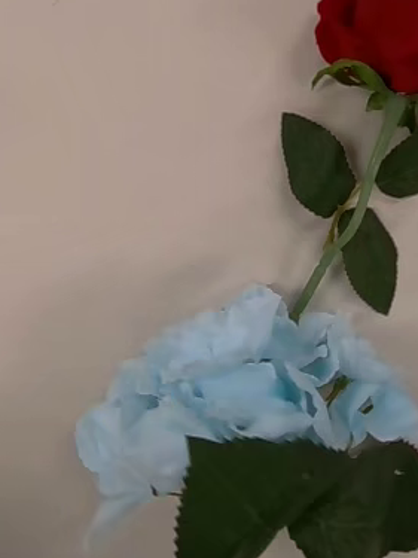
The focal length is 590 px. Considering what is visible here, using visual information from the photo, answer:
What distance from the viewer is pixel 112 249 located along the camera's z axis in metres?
0.321

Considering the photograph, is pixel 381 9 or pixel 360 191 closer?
pixel 381 9

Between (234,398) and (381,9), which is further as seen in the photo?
(234,398)

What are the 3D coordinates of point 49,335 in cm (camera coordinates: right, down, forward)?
(-9.1, 3.2, 33.9)

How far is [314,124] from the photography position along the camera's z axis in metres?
0.285

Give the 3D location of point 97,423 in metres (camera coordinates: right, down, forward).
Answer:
(-0.056, 0.072, 0.303)

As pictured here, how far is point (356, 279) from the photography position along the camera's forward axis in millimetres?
300

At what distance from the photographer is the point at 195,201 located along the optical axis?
0.309m

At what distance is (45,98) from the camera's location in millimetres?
305

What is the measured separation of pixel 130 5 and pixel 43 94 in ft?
0.215

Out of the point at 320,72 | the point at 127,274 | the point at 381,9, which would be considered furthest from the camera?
the point at 127,274

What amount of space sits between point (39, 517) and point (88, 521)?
0.031 metres

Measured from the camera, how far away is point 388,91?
9.46 inches

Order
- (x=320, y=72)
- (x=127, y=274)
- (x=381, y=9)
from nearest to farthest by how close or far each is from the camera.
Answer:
(x=381, y=9) → (x=320, y=72) → (x=127, y=274)

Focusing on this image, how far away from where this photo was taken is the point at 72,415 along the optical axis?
35.0 centimetres

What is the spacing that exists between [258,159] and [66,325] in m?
0.142

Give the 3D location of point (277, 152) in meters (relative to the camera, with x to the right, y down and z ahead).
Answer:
(0.035, -0.065, 0.297)

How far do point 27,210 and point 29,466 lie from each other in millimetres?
155

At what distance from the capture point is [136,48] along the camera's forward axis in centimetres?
29.2

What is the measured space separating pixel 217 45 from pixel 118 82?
0.055 m

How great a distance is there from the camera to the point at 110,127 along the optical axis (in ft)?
0.998

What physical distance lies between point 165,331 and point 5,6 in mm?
194
